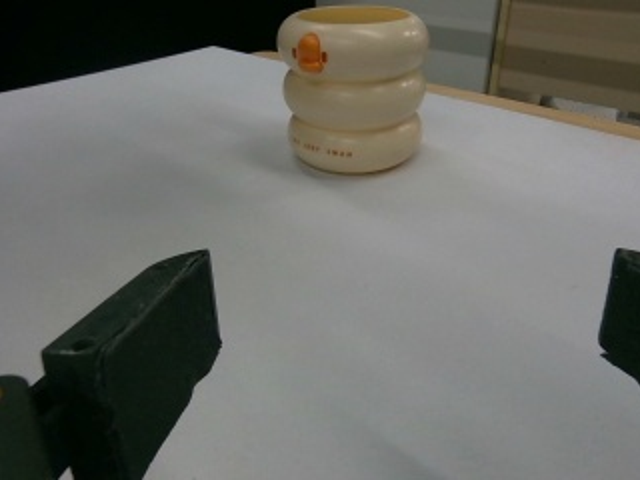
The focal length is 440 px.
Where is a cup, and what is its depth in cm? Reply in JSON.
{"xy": [353, 47], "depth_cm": 26.3}
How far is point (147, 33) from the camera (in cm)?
97.8
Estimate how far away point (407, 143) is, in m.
0.317
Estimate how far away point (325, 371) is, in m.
0.180
